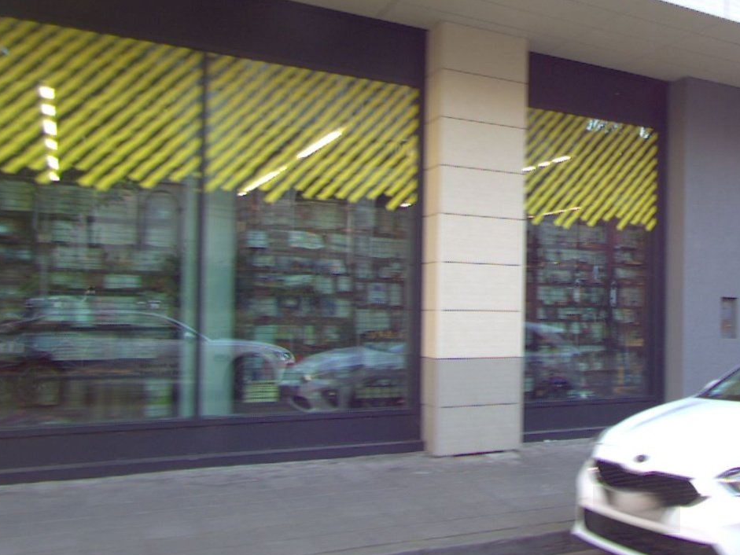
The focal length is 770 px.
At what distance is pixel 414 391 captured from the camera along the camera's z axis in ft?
24.0

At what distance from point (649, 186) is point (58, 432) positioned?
6.14 meters

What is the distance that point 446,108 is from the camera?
23.5 feet

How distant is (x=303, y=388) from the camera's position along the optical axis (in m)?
10.1

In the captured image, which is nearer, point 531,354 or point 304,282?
point 531,354

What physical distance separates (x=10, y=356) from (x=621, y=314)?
16.7m

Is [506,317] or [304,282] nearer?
[506,317]

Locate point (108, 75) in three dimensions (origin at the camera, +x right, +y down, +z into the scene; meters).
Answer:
(-1.97, -1.50, 6.57)

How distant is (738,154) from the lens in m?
8.41

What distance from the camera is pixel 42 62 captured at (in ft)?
21.1

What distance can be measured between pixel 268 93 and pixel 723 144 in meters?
5.06

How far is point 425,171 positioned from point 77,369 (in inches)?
293

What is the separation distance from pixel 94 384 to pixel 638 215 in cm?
858

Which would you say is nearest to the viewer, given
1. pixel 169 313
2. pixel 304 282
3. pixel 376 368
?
pixel 376 368

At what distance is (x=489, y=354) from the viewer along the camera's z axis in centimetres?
724

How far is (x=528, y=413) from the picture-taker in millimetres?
7682

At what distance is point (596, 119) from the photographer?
26.3 feet

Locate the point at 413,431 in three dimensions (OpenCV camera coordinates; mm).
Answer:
(408, 1368, 7207)

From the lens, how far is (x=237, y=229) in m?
39.4

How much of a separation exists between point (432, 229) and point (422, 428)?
1758 mm

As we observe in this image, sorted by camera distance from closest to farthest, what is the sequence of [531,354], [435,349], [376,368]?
[435,349] → [376,368] → [531,354]

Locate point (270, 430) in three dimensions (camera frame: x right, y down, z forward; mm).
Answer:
(-821, 1269, 6935)

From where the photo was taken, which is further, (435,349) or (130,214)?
(130,214)
